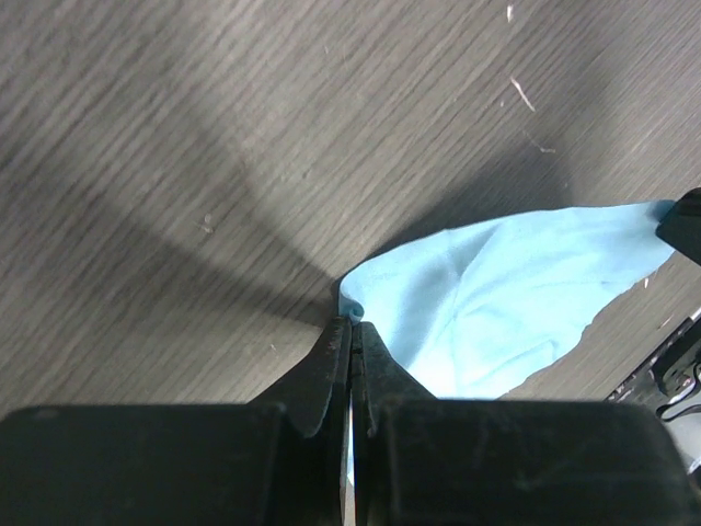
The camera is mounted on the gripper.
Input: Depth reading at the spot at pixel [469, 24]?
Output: The depth is 118 mm.
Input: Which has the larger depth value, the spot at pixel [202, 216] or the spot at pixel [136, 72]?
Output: Farther: the spot at pixel [202, 216]
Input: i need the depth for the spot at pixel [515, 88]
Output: Maybe 136 mm.
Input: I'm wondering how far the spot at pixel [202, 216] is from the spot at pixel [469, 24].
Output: The distance is about 81 mm.
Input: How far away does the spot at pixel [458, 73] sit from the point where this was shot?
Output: Roughly 124 mm from the viewpoint.
